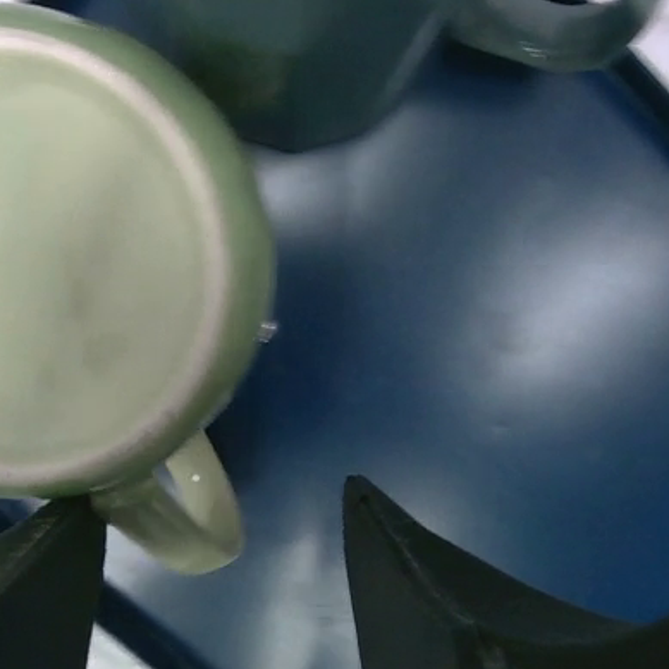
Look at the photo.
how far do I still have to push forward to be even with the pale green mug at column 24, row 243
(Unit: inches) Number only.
0.2
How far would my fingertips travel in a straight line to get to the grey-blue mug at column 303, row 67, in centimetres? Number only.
8.6
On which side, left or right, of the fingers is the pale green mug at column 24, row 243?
left
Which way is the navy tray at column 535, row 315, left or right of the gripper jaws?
right
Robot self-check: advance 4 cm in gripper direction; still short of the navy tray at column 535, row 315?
yes
